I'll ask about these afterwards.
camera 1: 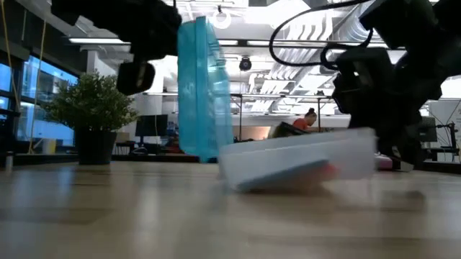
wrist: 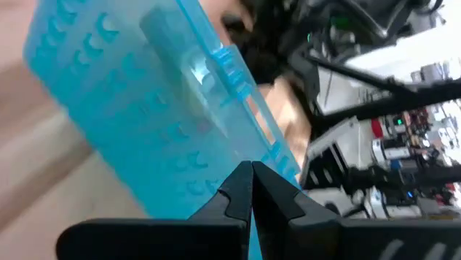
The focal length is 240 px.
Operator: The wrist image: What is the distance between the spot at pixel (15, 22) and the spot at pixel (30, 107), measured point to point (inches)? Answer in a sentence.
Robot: I'd say 2.7 in.
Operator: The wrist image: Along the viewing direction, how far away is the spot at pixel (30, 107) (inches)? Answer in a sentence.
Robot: The depth is 7.0 in.
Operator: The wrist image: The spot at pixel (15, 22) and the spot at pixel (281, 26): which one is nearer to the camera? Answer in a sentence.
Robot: The spot at pixel (15, 22) is the nearer one.
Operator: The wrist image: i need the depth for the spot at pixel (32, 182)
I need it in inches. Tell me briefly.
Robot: Roughly 6.7 in.
